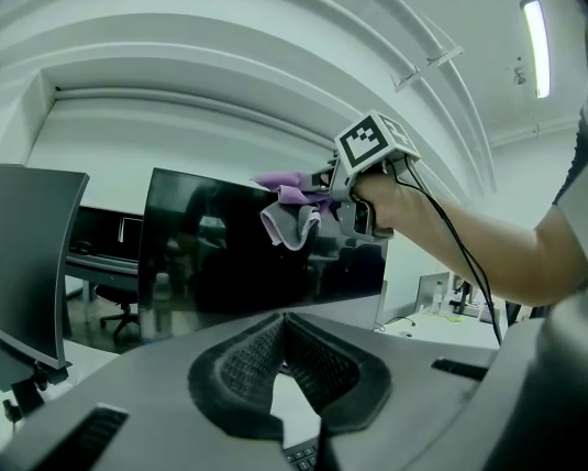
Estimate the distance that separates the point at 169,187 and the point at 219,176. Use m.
0.508 m
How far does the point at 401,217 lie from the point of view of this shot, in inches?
8.0 in
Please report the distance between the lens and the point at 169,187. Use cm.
23.2 cm
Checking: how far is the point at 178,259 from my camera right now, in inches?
9.6 in
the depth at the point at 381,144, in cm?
17.0 cm
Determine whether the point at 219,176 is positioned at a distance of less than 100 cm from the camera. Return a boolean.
true
